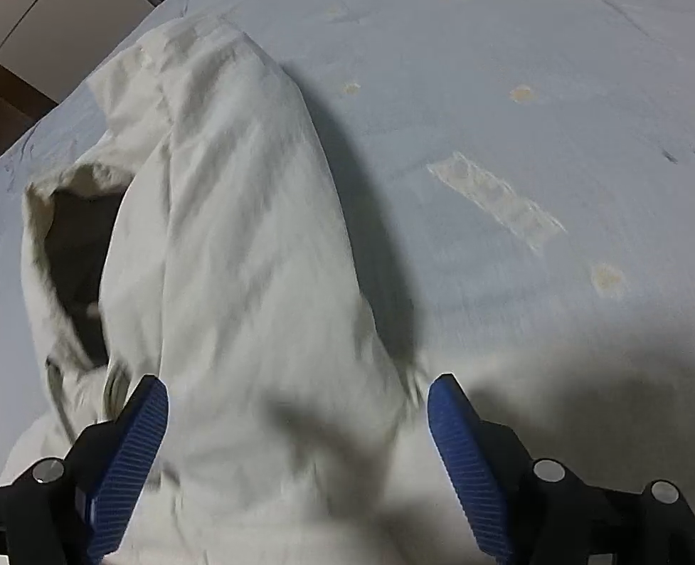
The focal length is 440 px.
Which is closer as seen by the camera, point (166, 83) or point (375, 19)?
point (166, 83)

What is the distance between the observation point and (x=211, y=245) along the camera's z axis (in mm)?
159

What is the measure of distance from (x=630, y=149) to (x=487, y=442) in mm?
167

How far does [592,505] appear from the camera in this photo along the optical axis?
68 millimetres

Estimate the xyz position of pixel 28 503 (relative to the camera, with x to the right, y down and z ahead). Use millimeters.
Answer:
(-55, 40, 55)

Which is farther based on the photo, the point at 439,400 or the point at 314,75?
the point at 314,75

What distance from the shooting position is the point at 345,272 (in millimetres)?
167

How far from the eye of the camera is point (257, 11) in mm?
389

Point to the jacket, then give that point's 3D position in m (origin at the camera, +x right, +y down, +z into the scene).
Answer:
[230,307], at (-0.042, 0.009, 0.155)

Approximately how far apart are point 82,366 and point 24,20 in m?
1.385

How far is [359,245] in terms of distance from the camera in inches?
9.02

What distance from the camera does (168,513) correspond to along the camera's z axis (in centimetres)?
19.4

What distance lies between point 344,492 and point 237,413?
5.2 centimetres

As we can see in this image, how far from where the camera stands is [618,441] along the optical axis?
0.451ft

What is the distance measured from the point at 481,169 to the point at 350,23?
187mm

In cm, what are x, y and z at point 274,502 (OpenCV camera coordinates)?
(-2.8, 9.1, 16.5)

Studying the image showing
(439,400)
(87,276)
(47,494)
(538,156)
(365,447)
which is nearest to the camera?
(47,494)

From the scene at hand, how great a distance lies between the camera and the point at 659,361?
0.460 ft
